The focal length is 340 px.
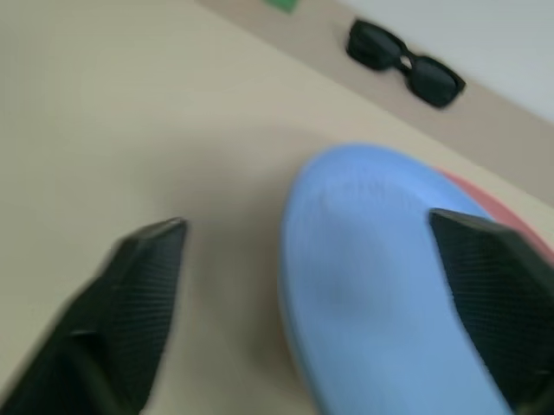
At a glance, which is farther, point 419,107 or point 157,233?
point 419,107

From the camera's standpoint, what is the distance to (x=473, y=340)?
8.0cm

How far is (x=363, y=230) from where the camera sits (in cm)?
19.3

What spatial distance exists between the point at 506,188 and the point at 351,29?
231 mm

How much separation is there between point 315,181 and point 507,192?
221mm

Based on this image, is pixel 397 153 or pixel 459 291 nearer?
pixel 459 291

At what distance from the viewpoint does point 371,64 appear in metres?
0.370

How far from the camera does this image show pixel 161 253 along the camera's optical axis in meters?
0.080

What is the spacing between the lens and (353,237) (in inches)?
7.33

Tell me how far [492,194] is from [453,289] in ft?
0.813

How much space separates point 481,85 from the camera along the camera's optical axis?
1.514 feet

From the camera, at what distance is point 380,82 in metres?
0.361

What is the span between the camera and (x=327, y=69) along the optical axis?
1.100 feet

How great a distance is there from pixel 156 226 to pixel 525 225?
0.265m

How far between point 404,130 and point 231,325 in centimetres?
25.1

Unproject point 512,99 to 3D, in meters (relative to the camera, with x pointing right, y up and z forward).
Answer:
(0.324, 0.148, 0.465)

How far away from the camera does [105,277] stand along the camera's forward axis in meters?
0.065

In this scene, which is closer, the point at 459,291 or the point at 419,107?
the point at 459,291

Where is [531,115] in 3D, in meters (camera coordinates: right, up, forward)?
(0.343, 0.124, 0.455)

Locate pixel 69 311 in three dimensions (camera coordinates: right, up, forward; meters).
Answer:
(-0.037, -0.019, 0.061)

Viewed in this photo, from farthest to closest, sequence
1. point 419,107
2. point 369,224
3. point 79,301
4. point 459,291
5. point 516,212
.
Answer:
point 419,107 → point 516,212 → point 369,224 → point 459,291 → point 79,301

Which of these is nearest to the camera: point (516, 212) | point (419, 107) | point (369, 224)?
point (369, 224)

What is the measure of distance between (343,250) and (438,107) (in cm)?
27.4
